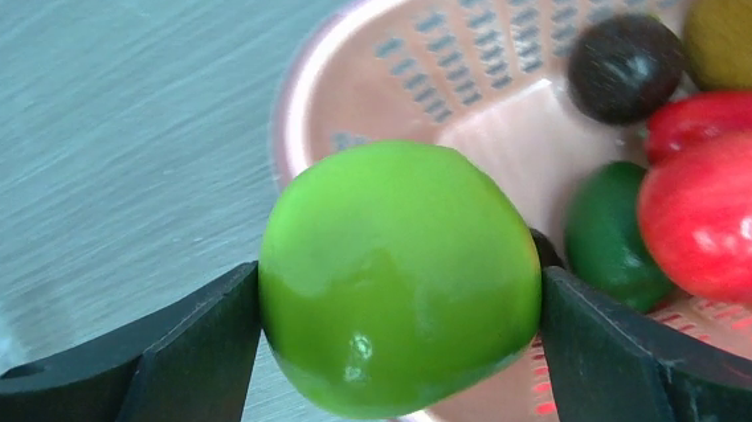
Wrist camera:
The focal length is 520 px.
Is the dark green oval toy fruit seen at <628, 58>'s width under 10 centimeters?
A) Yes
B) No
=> A
